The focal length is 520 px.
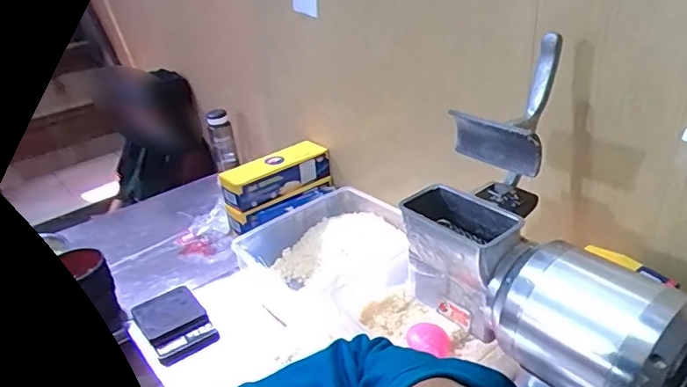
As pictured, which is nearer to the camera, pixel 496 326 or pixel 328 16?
pixel 496 326

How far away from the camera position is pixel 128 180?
6.225 ft

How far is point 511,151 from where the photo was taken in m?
0.692

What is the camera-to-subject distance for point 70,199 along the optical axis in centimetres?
202.2

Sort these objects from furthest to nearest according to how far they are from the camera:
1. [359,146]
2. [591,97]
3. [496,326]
[359,146] > [591,97] > [496,326]

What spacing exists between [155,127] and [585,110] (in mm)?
1551

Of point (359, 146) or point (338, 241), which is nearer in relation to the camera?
point (338, 241)

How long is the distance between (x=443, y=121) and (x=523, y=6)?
38.3cm

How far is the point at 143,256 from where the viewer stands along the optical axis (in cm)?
132.6

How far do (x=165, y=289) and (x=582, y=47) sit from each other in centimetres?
97.0

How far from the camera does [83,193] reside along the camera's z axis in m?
2.017

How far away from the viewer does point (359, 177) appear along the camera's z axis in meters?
1.383

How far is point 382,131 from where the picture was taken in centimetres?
129.3

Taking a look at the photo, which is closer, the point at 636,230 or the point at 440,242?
the point at 440,242

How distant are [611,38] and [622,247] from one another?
1.040 ft

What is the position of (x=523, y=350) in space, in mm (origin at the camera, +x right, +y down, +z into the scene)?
(229, 200, 663)

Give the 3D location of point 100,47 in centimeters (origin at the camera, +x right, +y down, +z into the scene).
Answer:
(-98.3, -58.8, 210.7)

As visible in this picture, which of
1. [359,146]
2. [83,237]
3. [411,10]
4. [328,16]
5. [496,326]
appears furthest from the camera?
[83,237]

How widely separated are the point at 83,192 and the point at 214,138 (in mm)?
765

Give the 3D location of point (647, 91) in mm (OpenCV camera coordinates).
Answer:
(415, -140, 712)

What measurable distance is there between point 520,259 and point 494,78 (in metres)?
0.486

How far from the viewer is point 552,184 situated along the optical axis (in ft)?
2.759

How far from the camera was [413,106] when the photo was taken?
120.2cm
